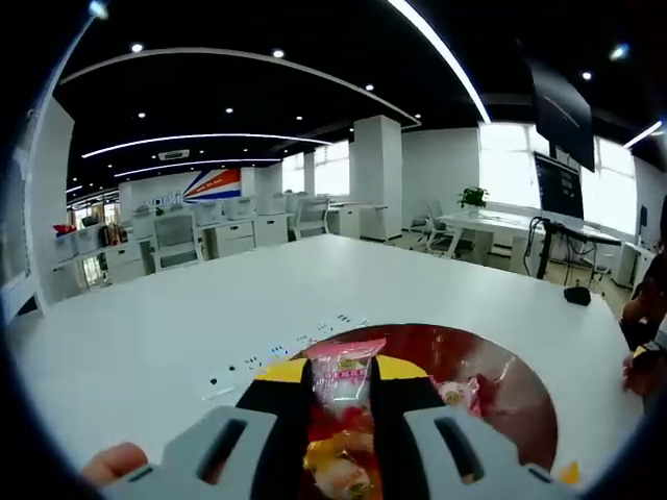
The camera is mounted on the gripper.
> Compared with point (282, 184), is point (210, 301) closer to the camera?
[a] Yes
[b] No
a
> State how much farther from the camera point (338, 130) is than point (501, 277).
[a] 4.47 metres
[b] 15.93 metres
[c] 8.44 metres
a
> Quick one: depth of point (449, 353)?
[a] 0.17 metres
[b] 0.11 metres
a
